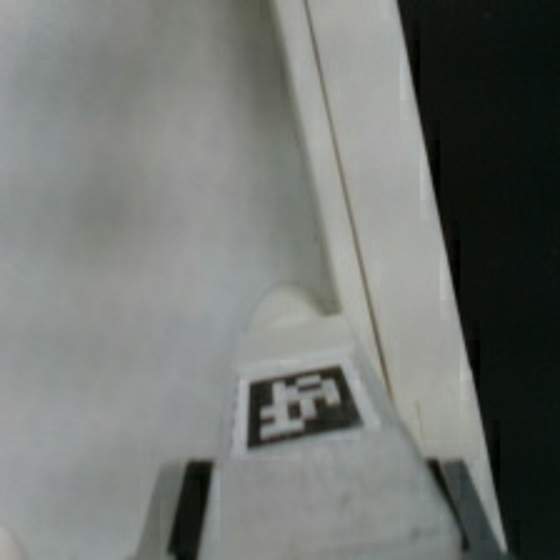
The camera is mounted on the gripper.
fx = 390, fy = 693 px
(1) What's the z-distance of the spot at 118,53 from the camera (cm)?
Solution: 12.8
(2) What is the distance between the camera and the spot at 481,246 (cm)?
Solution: 13.3
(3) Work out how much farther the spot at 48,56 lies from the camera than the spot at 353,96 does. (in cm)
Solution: 2.8
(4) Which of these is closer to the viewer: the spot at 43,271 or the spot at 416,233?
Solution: spot at 416,233
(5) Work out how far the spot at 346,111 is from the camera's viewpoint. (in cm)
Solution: 10.4
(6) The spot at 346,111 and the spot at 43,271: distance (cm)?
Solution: 10.9
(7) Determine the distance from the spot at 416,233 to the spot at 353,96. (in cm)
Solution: 2.7
